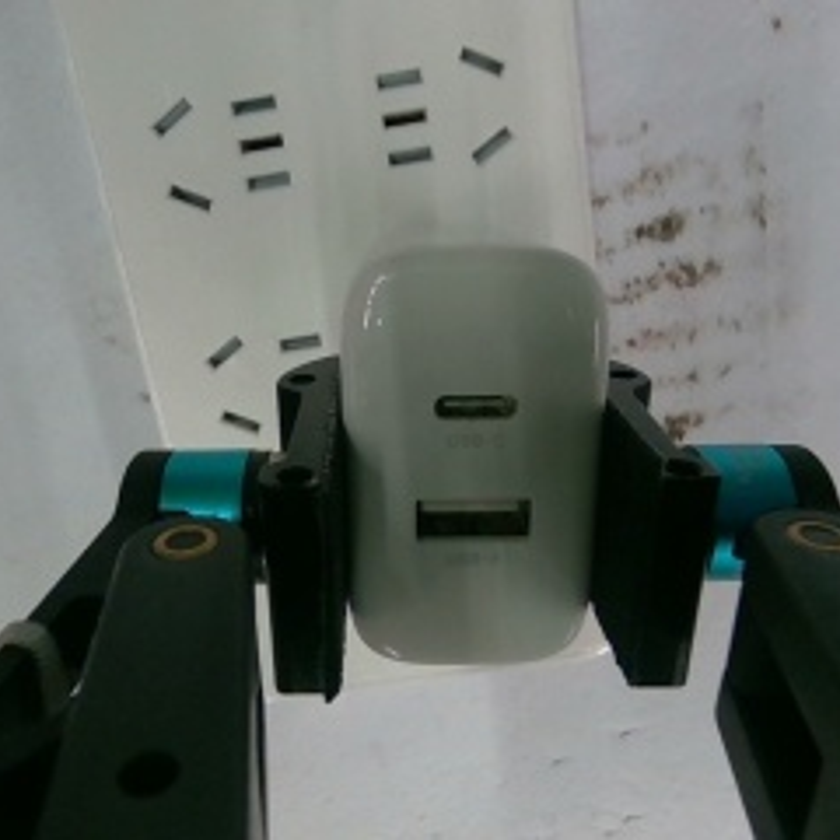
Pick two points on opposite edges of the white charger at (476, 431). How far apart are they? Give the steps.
Physical size ≈ 5.3 cm
Opposite edges: (469, 250), (486, 659)
Apparent size = √((486 − 469)² + (659 − 250)²) = 409 px
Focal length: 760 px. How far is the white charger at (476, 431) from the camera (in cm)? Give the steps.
Distance from the camera = focal length × physical size / apparent size = 760 × 5.3 / 409 = 9.8 cm
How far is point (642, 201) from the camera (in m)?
0.161
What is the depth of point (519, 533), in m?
0.096
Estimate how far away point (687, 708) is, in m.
0.198
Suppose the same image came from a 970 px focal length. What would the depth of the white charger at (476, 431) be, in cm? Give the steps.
Distance from the camera = focal length × physical size / apparent size = 970 × 5.3 / 409 = 12.6 cm
